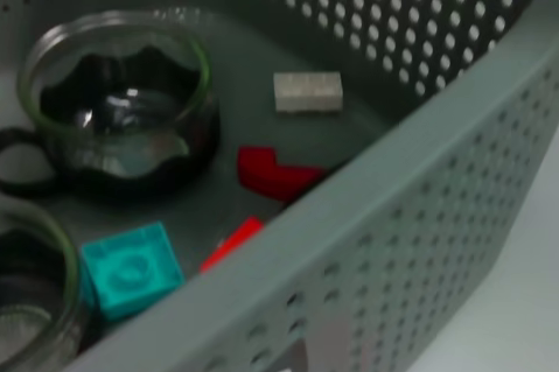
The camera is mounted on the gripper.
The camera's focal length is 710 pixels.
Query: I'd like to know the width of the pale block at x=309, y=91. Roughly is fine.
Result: 19 mm
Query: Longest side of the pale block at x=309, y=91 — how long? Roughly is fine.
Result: 32 mm
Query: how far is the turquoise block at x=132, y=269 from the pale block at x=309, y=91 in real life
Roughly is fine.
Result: 123 mm
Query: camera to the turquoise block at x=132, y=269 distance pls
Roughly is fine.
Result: 275 mm
